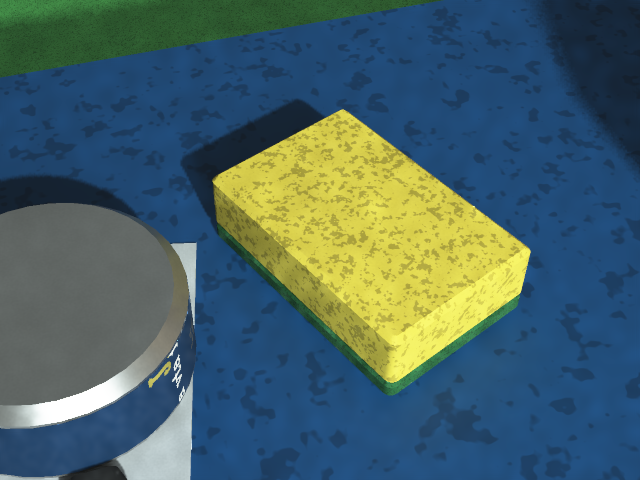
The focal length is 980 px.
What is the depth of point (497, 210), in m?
0.36
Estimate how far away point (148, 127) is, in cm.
39.5
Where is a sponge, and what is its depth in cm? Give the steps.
Location: (369, 248)
Endpoints: (273, 146), (473, 337)
Apparent span = √((473 − 273)² + (337 − 146)²) = 277 px
True span ≈ 9.6 cm
Distance from the camera = focal length × true span ÷ apparent span = 980 × 9.6 ÷ 277 = 34.0 cm
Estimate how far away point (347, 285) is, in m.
0.30
